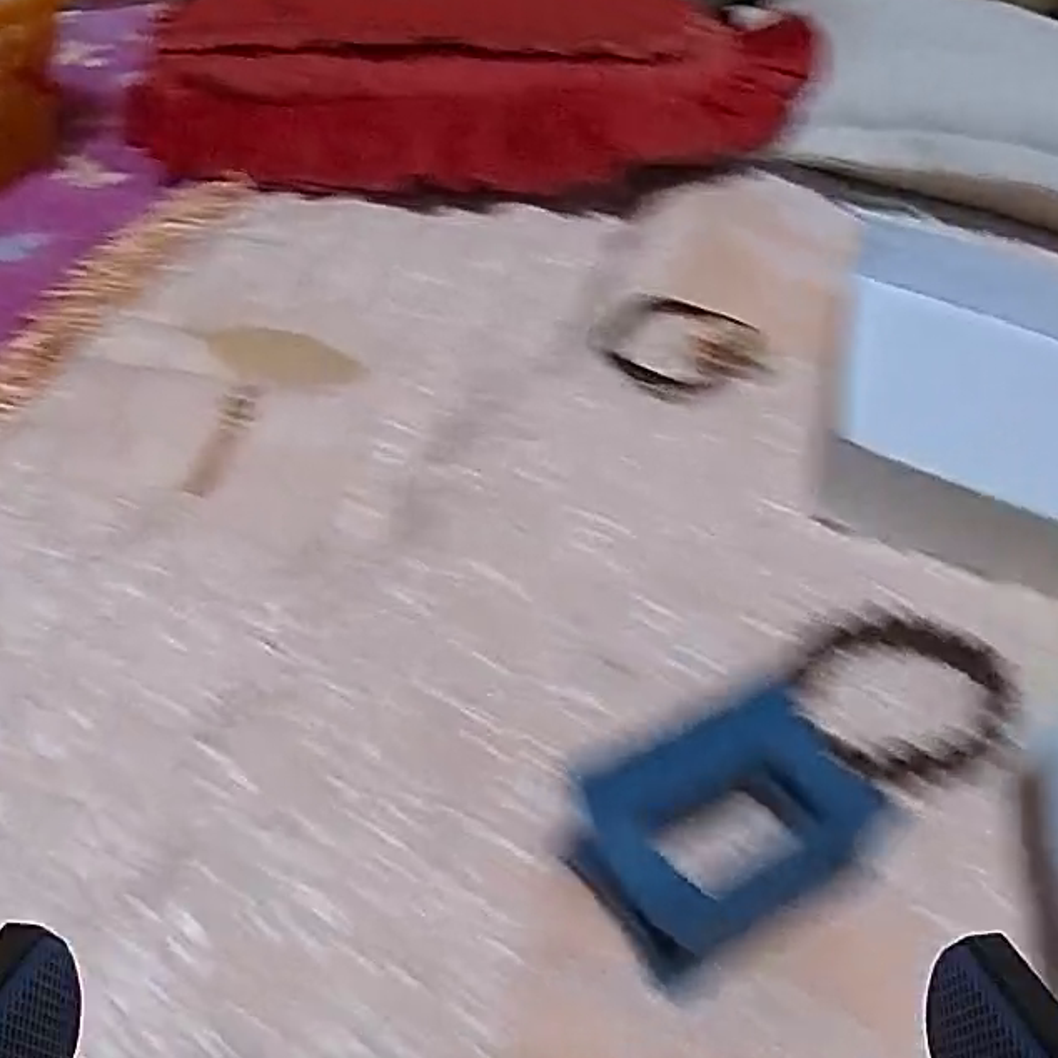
For this image, determine the depth of the blue clip at [760, 753]. A rough figure will do. 228 millimetres
Tell me the width of the blue clip at [760, 753] in the real world. A rough figure will do. 46 millimetres
I want to know how far the white box at [1037, 429] is from the camera. A rough figure will do. 368 millimetres
